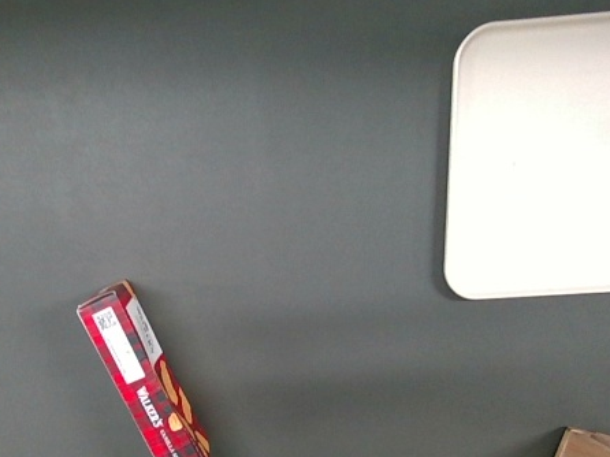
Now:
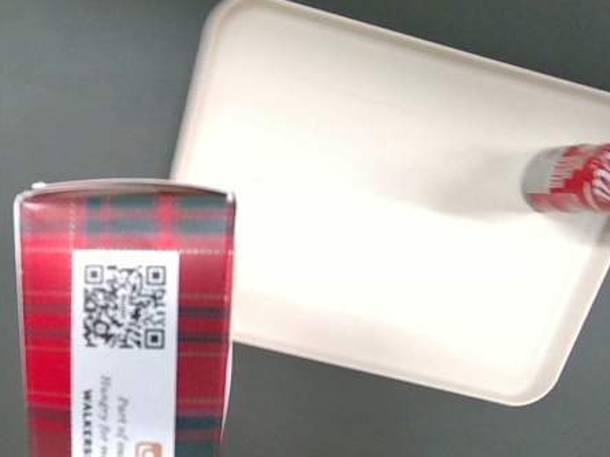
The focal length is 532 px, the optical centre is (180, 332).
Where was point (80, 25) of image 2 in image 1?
[344, 93]
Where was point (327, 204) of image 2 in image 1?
[575, 163]
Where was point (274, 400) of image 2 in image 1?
[562, 335]
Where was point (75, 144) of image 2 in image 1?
[358, 182]
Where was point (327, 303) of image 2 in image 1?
[592, 242]
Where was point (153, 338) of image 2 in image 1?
out of view
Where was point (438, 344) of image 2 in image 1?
out of view
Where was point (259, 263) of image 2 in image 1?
[525, 228]
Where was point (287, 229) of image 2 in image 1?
[544, 194]
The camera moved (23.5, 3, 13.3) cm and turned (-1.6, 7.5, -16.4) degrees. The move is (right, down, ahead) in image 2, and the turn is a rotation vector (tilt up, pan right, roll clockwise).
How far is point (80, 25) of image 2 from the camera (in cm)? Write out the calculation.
Same point in image 1: (344, 93)
Lens distortion: small
Without the rotation = (344, 93) rotated by (1.6, -7.5, 16.4) degrees = (333, 130)
Parallax in x = 333 − 80 = 253 px
Pixels from centre = 333 − 180 = 153 px
Depth = (focal length × move right − pixels from centre × move ahead) / parallax = (532 × 23.5 − 153 × 13.3) / 253 = (12502 − 2034.9) / 253 = 10467.1 / 253 = 41.4 cm
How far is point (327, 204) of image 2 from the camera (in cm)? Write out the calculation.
Same point in image 1: (575, 163)
Lens distortion: small
Without the rotation = (575, 163) rotated by (1.6, -7.5, 16.4) degrees = (509, 262)
Parallax in x = 509 − 327 = 182 px
Pixels from centre = 509 − 180 = 329 px
Depth = (focal length × move right − pixels from centre × move ahead) / parallax = (532 × 23.5 − 329 × 13.3) / 182 = (12502 − 4375.7) / 182 = 8126.3 / 182 = 44.6 cm
